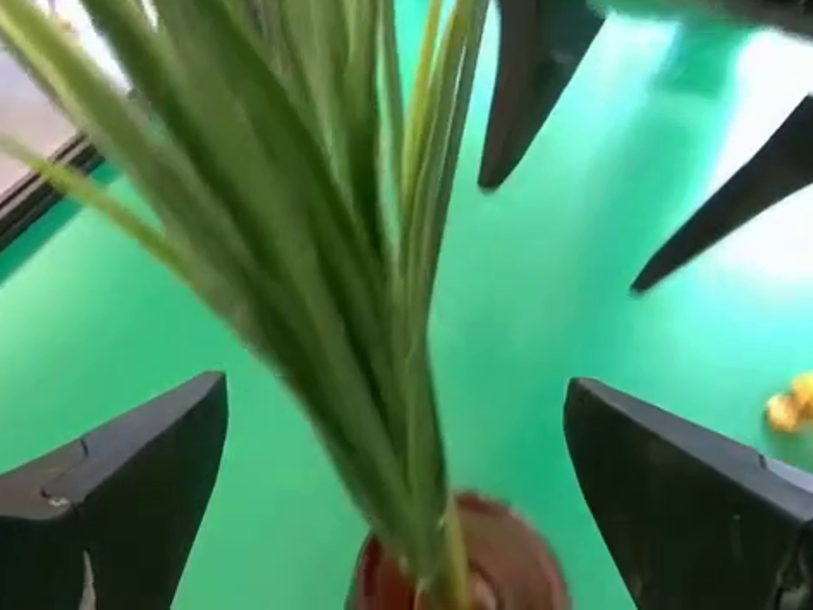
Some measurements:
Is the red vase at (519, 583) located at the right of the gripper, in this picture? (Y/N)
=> Y
